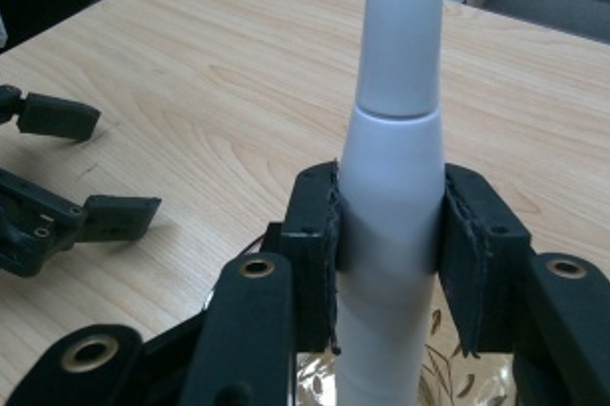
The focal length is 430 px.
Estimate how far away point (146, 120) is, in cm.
29.6
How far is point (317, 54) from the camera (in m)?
0.34
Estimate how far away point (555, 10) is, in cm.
139.8
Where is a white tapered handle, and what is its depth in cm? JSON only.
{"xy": [397, 132], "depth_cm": 8.4}
